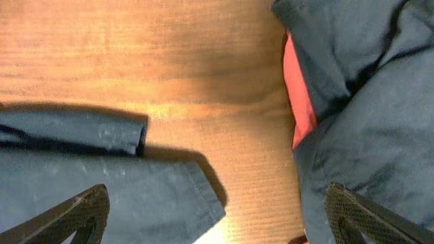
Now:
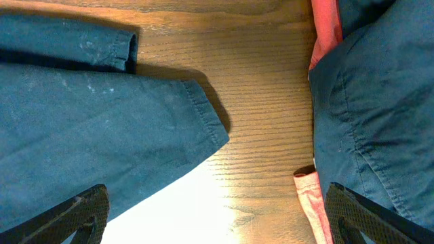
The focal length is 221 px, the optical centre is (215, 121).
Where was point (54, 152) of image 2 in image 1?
hidden
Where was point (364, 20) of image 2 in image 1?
[332, 111]
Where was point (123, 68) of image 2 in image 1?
[134, 153]
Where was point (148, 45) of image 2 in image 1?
[155, 131]
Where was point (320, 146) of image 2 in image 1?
[308, 218]
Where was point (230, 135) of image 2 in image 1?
[226, 209]
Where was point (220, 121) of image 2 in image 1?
[217, 198]
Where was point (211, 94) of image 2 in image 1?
[210, 172]
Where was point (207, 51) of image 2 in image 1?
[205, 134]
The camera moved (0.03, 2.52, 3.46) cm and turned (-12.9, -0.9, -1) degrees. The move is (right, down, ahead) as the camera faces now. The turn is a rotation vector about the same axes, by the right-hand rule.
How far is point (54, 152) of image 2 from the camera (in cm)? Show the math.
Match in image 1: hidden, so can't triangulate
Depth ~ 19.9 cm
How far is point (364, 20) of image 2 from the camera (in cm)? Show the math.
Match in image 1: (332, 111)
Lens distortion: small
With the camera's turn undone = (332, 111) rotated by (12.9, 0.9, 1) degrees = (341, 62)
Shift in y = 62 - 20 = 42 px
Pixels from centre = 62 - 121 = -59 px
Depth = (focal length * move down - pixels from centre * move ahead) / shift = (221 * 2.52 - (-59) * 3.46) / 42 = (556.92 - (-204.14)) / 42 = 761.06 / 42 = 18.1 cm
